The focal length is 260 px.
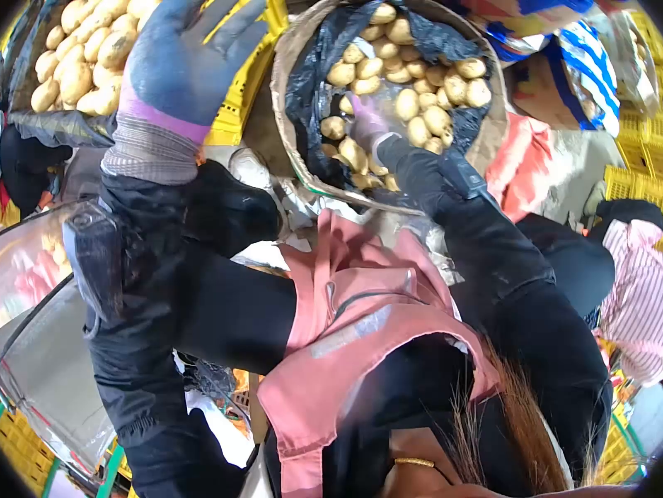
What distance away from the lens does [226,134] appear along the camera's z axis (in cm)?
52.1

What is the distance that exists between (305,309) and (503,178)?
1.395ft

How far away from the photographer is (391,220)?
2.421 feet

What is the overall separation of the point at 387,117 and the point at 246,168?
0.390 meters

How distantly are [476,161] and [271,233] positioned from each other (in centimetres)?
50.4

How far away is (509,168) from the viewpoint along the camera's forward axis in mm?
382

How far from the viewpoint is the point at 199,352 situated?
0.291 m

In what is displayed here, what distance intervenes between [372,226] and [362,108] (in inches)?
13.09

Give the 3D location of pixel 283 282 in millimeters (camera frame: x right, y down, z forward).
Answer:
(-79, 56, 411)

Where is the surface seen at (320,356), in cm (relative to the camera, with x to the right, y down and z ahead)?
(-1.2, 12.1, 27.0)

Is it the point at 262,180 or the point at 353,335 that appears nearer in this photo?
the point at 353,335

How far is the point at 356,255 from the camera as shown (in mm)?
700

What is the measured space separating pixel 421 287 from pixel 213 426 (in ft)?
2.102

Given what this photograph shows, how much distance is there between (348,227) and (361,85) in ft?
1.255

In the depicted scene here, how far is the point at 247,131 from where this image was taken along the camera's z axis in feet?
2.000

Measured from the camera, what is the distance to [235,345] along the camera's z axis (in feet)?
1.068

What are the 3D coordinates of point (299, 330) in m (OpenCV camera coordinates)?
(-0.048, 0.123, 0.369)

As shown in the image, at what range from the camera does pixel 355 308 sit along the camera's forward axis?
1.244ft

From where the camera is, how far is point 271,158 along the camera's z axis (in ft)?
2.135
